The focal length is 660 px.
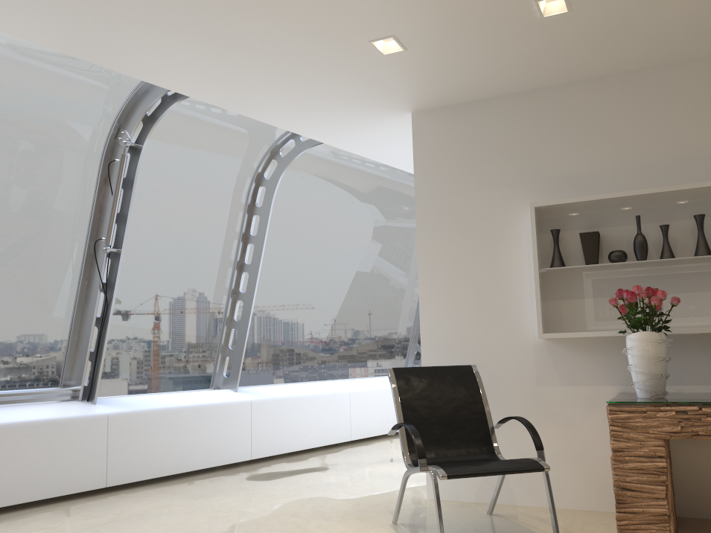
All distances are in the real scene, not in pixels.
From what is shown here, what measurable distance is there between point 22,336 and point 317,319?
11.2 feet

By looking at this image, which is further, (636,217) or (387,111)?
(387,111)

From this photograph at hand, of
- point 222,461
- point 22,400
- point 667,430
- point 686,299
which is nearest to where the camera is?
point 667,430

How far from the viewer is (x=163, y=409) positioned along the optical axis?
5.78 meters

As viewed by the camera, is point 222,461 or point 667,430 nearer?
point 667,430

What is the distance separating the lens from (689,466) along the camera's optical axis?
4053mm

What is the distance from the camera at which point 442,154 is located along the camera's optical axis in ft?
16.4

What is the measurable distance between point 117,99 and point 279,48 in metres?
1.91

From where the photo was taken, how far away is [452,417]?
4.15 m

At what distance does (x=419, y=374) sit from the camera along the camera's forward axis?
4.30 metres

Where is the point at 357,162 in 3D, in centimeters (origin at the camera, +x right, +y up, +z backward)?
(3, 117, -743)

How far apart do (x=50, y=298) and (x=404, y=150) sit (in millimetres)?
3292

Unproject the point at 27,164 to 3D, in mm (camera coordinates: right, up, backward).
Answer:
(-2496, 780, -5055)

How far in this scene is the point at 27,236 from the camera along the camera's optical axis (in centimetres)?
515

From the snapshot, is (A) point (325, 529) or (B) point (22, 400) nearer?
(A) point (325, 529)

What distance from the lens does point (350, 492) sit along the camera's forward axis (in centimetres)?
507

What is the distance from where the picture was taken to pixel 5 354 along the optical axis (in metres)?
5.19

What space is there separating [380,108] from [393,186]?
3.20 metres

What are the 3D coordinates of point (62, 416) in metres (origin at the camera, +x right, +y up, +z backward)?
(-2.25, -1.15, -5.10)

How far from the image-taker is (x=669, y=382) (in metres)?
4.15

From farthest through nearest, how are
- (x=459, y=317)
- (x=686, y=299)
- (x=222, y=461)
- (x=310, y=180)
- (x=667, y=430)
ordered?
(x=310, y=180)
(x=222, y=461)
(x=459, y=317)
(x=686, y=299)
(x=667, y=430)

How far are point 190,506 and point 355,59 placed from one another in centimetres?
331

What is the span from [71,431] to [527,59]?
14.1ft
